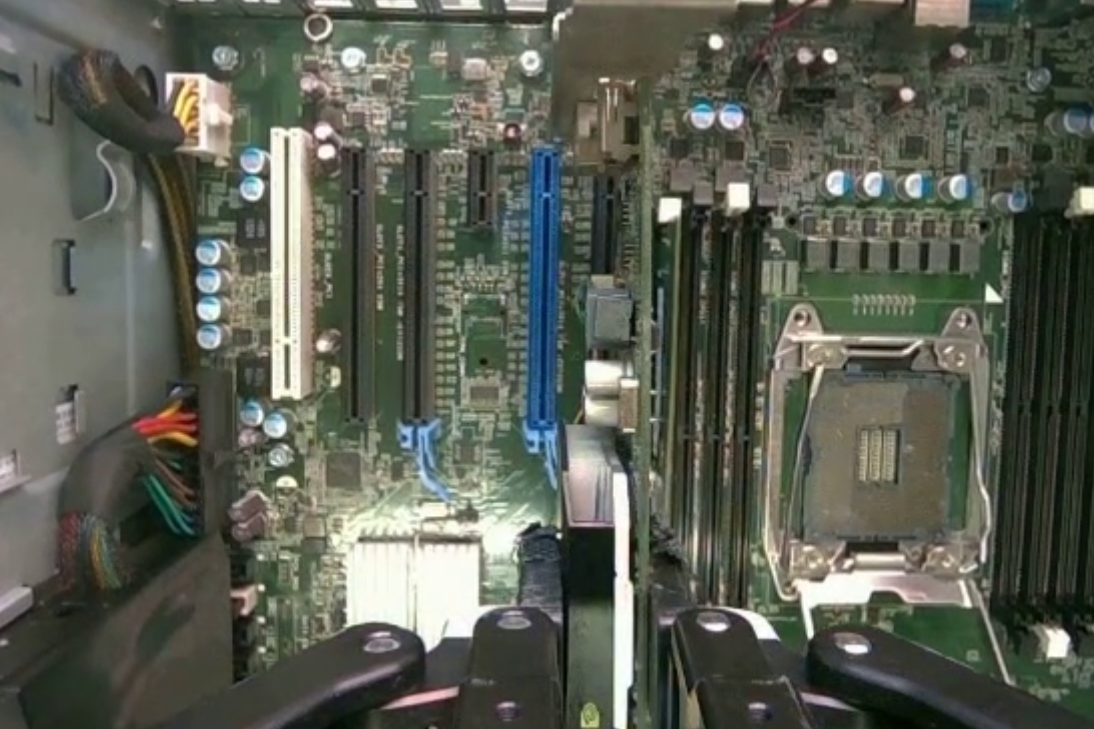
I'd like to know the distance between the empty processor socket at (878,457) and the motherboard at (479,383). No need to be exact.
approximately 138 mm
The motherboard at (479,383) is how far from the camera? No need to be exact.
approximately 265 mm
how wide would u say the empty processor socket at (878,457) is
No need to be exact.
approximately 51 mm
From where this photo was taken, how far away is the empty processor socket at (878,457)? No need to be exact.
approximately 269 mm
